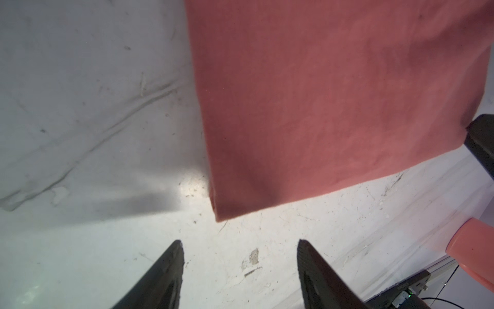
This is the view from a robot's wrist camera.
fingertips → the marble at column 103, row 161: 3.3 in
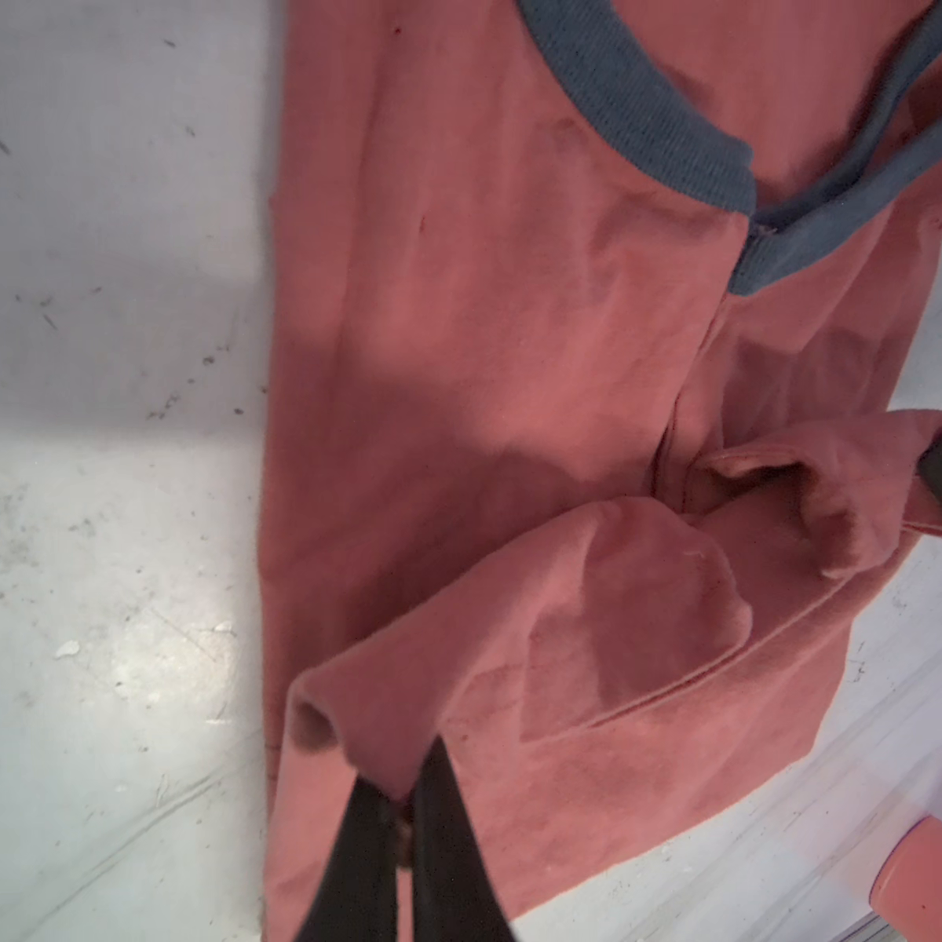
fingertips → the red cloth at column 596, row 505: 3.4 in
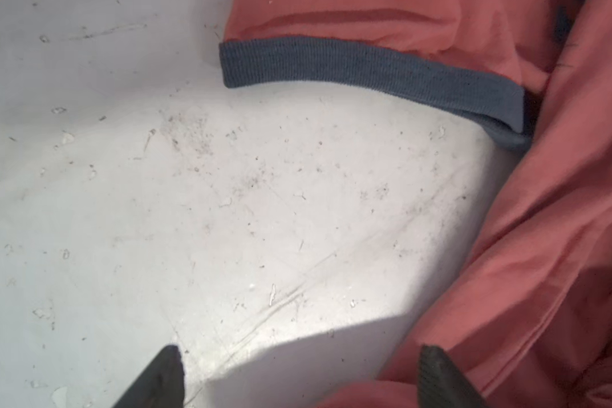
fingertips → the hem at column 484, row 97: 5.5 in
